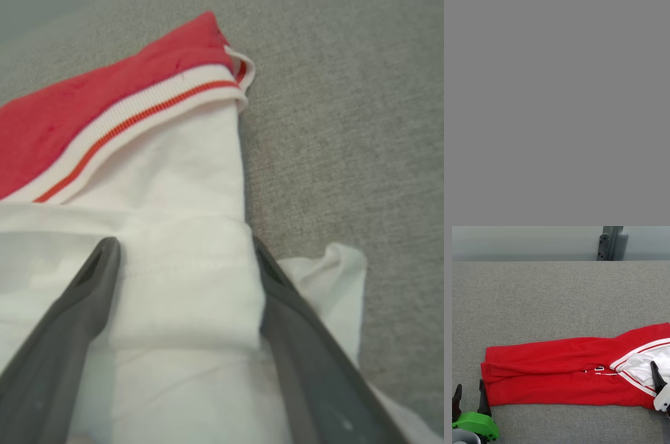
the spot at pixel (x=176, y=86) compared to the spot at pixel (x=342, y=48), nearer	spot at pixel (x=176, y=86)
nearest pick (the spot at pixel (x=112, y=197), the spot at pixel (x=350, y=373))	spot at pixel (x=350, y=373)
Euclidean the spot at pixel (x=350, y=373)–the loose white sleeve at pixel (x=181, y=297) (mm)	42
sensor-to-loose white sleeve at pixel (x=181, y=297) distance (mm)	83
distance camera to the spot at pixel (x=275, y=299) (mm)	81
front-most of the spot at pixel (x=359, y=325), the spot at pixel (x=21, y=386)	spot at pixel (x=21, y=386)
the spot at pixel (x=21, y=386) → the spot at pixel (x=176, y=86) length (mm)	96
3D distance between the spot at pixel (x=275, y=299) and the spot at pixel (x=112, y=197) (mm)	64
